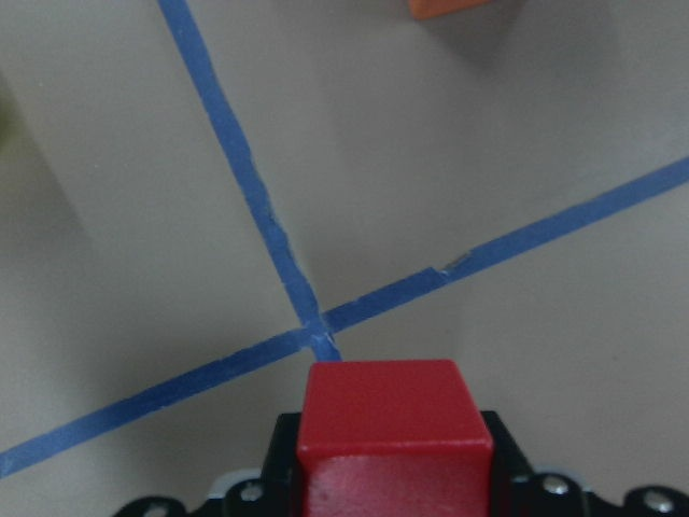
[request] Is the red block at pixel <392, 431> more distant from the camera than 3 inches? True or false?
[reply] True
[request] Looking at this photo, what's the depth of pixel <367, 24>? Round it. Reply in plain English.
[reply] Looking through the camera, pixel <367, 24> is about 8 inches away.
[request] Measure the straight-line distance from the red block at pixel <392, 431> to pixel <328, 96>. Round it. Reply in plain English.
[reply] The distance of the red block at pixel <392, 431> from pixel <328, 96> is about 5 inches.
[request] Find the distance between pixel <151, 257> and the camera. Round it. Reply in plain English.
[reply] Looking through the camera, pixel <151, 257> is about 8 inches away.
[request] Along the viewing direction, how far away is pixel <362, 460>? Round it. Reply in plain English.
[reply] Relative to the camera, pixel <362, 460> sits at a depth of 5 inches.
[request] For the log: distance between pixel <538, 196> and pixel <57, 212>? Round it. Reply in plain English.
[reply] Measured point to point, pixel <538, 196> and pixel <57, 212> are 8 inches apart.
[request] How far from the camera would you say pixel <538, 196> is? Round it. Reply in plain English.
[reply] Pixel <538, 196> sits 8 inches from the camera.
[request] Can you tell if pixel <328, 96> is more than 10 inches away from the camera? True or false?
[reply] False
